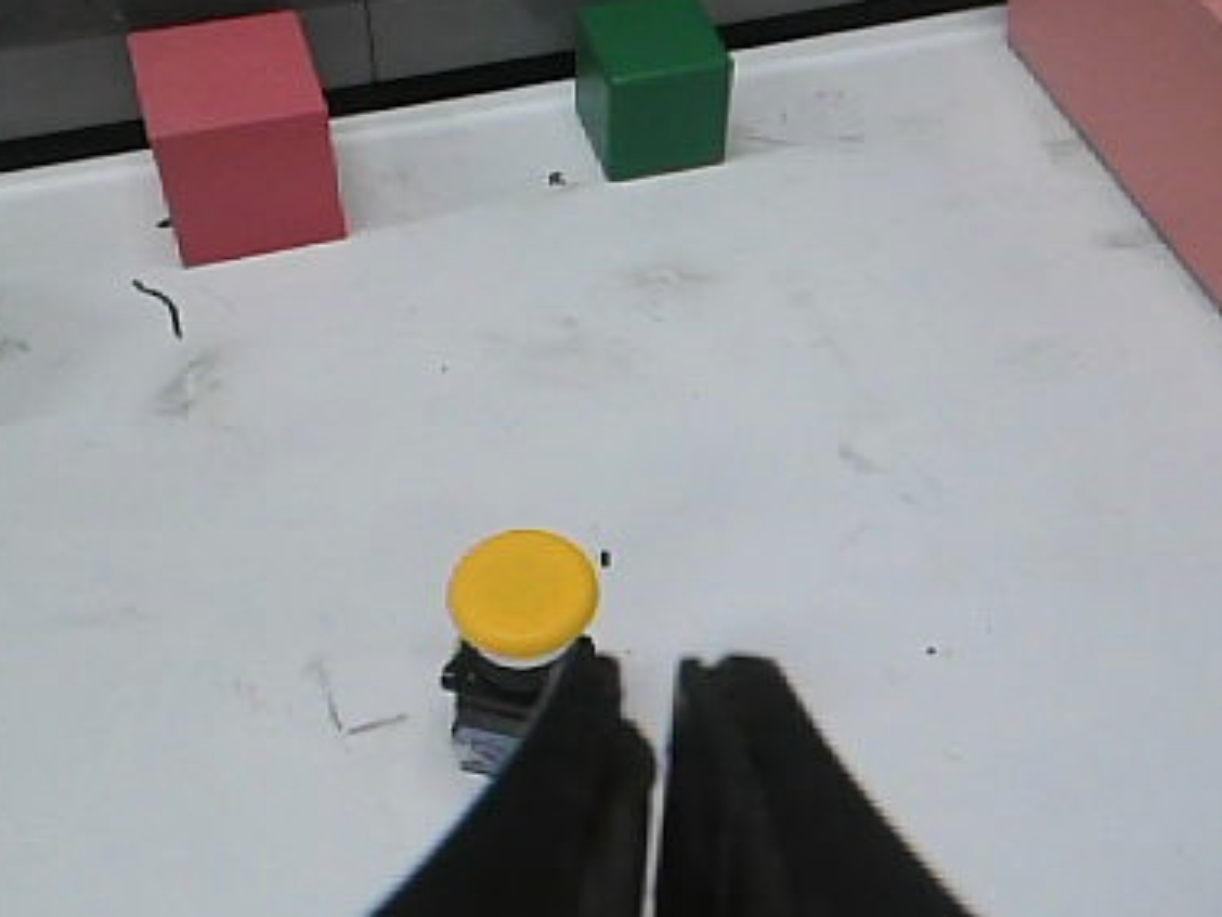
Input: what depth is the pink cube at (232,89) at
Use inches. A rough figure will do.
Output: That's 21 in.
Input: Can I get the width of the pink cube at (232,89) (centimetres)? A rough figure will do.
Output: The pink cube at (232,89): about 6 cm.
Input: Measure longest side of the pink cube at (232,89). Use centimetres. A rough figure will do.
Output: Around 8 cm, longest side.
